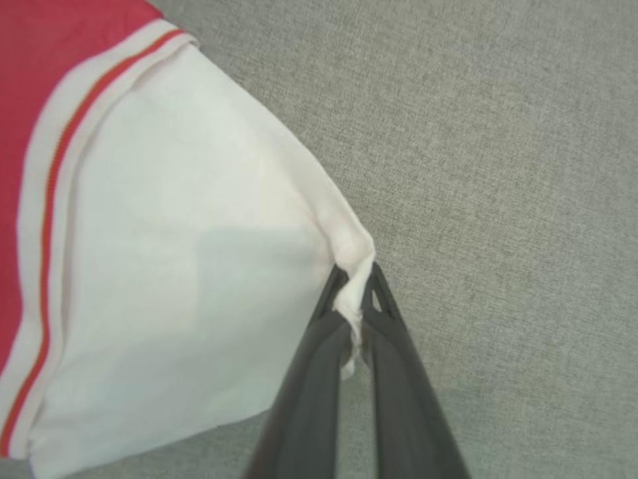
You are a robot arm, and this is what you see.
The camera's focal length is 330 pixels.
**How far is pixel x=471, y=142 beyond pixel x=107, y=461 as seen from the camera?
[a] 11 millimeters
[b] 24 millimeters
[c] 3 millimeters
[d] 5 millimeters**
[b]

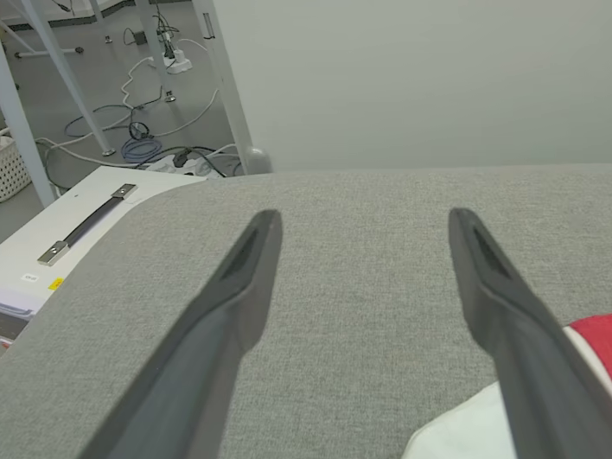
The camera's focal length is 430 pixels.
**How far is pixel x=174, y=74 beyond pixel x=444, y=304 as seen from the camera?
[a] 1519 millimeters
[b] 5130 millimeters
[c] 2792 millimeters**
[a]

